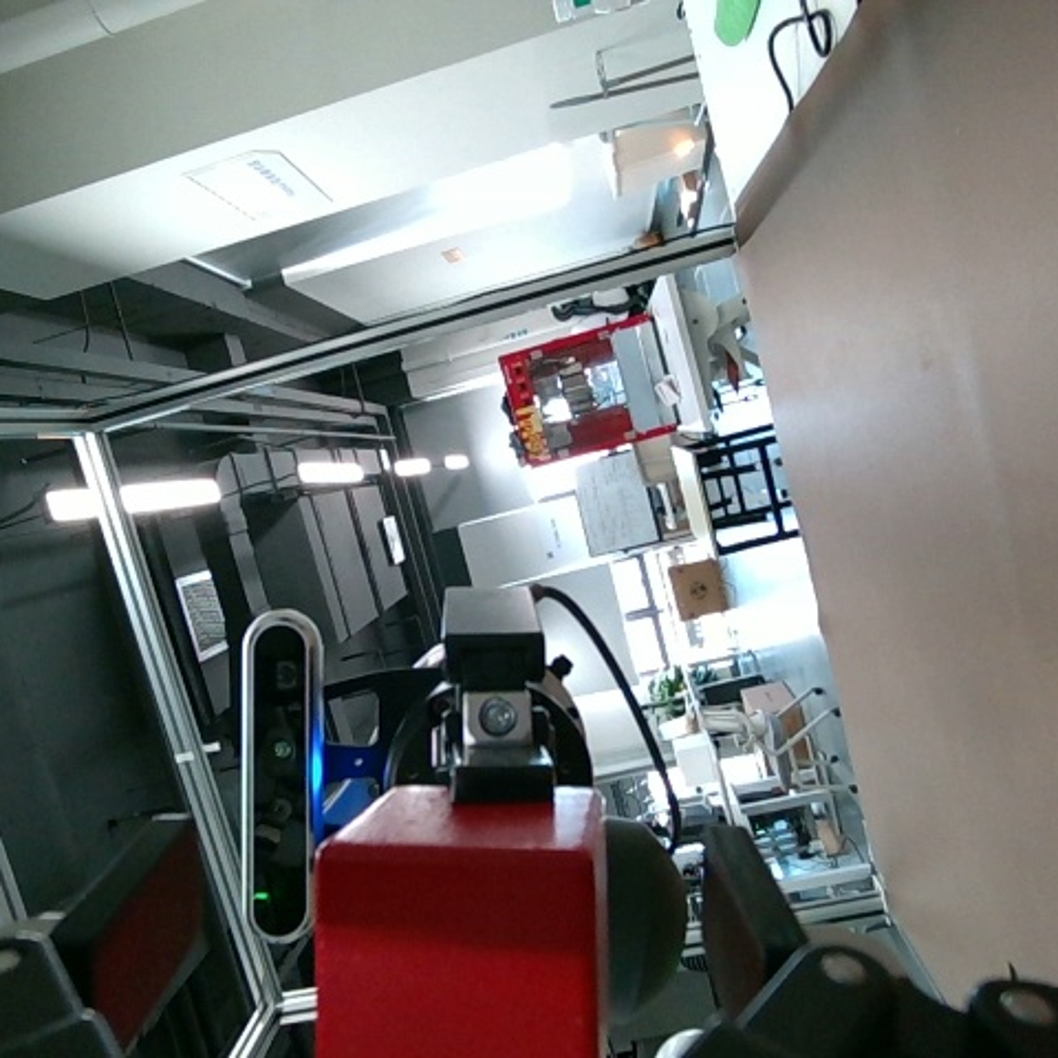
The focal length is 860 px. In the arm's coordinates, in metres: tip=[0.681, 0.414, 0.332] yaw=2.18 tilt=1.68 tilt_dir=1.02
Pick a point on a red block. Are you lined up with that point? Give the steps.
Red block: pixel (459, 929)
Going straight down, the gripper lands at: (502, 834)
Offset right in the picture ~ 0.000 m
Offset up in the picture ~ 0.019 m, after correcting for the viewing angle (in raw pixels, the point is below the landing spot)
Picture right, in the arm's axes = (cos(yaw), sin(yaw)) = (cos(2.18), sin(2.18)) = (-0.572, 0.820)
Picture up, in the arm's axes = (-sin(yaw), cos(yaw)) = (-0.820, -0.572)
Move = offset right * picture right + offset up * picture up = 0.000 * (-0.572, 0.820) + 0.019 * (-0.820, -0.572) = (-0.016, -0.011) m
Target = tip + move = (0.681, 0.414) + (-0.016, -0.011) = (0.665, 0.403) m
Length of the move = sqrt((-0.016)**2 + (-0.011)**2) = 0.019 m
Lined up (within 0.02 m)? 0.019 < 0.02, so yes
